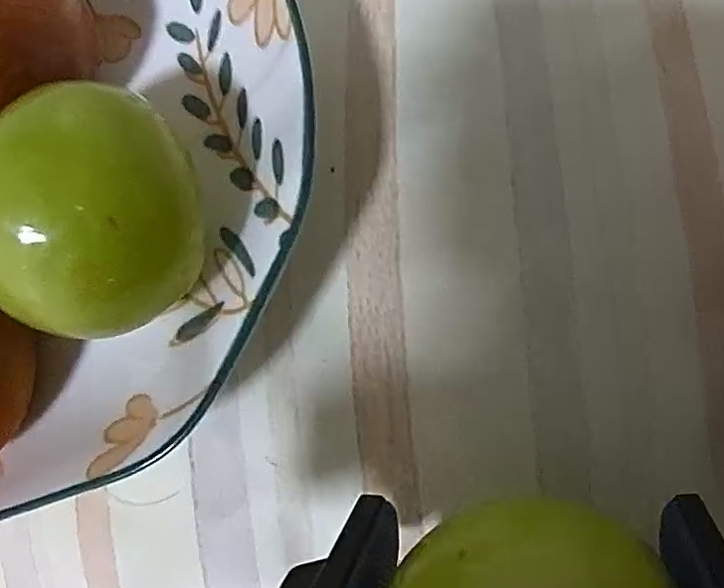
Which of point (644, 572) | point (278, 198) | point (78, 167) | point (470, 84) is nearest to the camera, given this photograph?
point (644, 572)

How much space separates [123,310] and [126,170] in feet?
0.087

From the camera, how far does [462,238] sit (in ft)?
0.471

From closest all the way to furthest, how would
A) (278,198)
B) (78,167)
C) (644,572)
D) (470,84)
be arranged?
(644,572), (78,167), (278,198), (470,84)

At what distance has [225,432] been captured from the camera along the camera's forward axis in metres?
0.147

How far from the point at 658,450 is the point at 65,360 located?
15.2 centimetres

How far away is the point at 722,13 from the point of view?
0.142 metres

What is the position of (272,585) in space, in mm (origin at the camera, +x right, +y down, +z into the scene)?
(-25, 70, 138)

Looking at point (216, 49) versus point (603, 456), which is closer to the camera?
point (603, 456)

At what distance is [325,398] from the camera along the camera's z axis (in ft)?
0.470

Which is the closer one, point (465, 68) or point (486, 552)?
point (486, 552)

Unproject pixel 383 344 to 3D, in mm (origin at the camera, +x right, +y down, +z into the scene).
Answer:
(5, 12, 143)

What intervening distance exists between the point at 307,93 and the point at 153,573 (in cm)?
12.4

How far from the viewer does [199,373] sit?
125 millimetres

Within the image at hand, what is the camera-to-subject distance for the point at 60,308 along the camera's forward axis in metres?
0.110

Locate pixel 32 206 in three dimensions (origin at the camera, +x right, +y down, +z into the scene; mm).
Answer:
(-64, -17, 104)

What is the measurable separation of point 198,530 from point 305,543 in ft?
0.096

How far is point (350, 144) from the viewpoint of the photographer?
15.4 cm

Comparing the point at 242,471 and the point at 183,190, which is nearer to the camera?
the point at 183,190

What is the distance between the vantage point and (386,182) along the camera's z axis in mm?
150

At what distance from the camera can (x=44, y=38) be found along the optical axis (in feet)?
0.419

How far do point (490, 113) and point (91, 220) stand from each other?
0.098m

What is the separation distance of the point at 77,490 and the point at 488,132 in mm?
129
